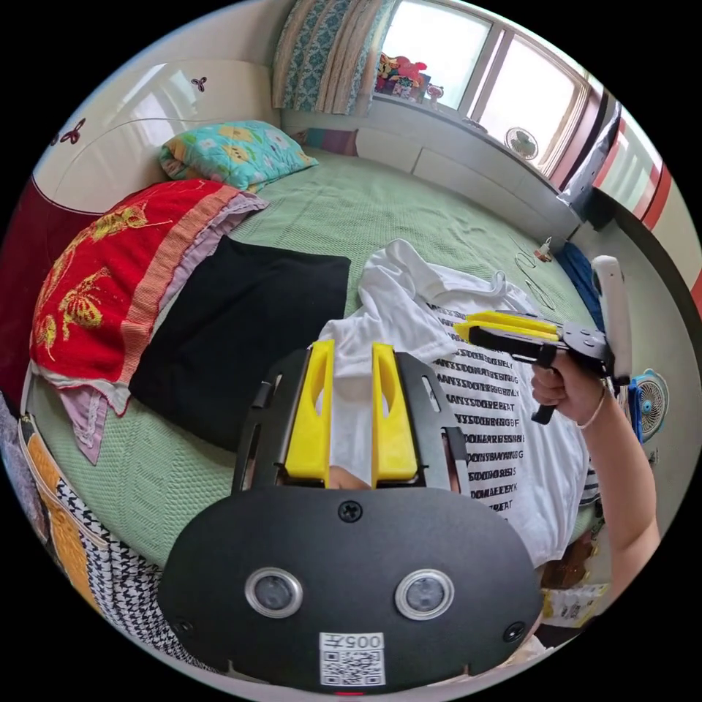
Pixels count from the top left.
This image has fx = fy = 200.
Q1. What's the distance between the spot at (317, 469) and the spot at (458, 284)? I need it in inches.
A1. 16.4 in.

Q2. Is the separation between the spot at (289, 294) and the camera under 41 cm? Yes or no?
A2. Yes.

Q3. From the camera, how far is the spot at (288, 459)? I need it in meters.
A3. 0.064 m.

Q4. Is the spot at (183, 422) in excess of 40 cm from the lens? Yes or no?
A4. No.

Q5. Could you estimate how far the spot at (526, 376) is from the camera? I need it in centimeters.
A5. 29.5 cm.

